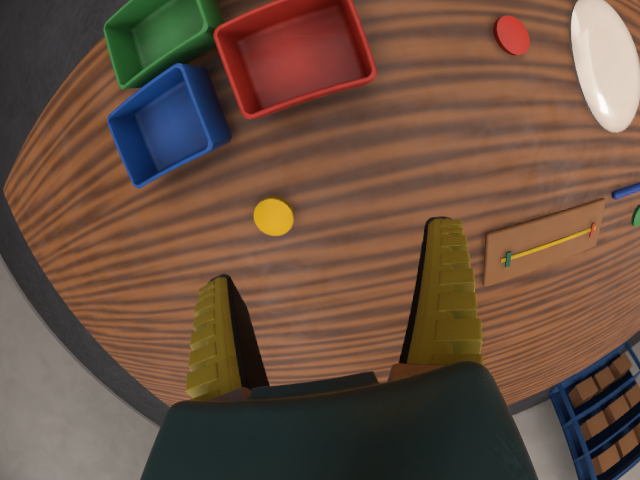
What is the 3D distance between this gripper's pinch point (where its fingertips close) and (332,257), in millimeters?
138

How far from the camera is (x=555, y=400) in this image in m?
2.014

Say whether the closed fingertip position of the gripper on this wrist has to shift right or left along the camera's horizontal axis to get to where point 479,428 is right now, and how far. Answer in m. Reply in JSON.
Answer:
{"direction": "right", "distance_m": 0.021}

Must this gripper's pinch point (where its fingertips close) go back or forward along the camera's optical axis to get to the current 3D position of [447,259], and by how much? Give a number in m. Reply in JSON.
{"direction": "back", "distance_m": 0.051}

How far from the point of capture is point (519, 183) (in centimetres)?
21.6

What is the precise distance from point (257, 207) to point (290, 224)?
3.6 centimetres

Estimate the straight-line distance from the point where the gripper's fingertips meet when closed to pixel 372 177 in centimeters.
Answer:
12.5

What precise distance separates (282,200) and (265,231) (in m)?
0.037

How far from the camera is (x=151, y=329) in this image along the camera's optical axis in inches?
15.19

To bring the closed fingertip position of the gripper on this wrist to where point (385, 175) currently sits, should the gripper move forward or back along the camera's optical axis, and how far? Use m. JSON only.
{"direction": "forward", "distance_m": 0.089}

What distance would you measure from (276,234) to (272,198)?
3.8 centimetres

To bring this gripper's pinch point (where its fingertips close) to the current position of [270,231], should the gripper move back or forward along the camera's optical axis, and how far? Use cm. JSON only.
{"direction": "forward", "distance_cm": 11.7}

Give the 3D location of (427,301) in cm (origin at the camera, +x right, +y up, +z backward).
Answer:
(3.3, -1.9, -7.5)

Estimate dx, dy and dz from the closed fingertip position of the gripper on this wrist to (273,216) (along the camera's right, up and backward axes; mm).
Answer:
(-49, 39, -107)

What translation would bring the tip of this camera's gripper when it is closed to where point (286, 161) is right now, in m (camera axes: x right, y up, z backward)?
(-0.035, 0.087, -0.089)

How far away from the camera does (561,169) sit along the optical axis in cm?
19.9

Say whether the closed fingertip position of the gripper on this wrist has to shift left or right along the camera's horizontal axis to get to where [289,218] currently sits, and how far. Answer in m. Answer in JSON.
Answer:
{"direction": "left", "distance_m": 0.034}

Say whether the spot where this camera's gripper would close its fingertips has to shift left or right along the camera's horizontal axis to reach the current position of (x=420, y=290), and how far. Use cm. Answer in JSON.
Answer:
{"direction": "right", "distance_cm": 2.9}

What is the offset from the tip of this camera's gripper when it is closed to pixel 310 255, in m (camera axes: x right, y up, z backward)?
(-0.015, 0.000, -0.139)

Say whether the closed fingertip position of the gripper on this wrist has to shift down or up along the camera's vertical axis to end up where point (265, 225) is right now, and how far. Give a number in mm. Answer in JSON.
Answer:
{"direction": "up", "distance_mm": 30}
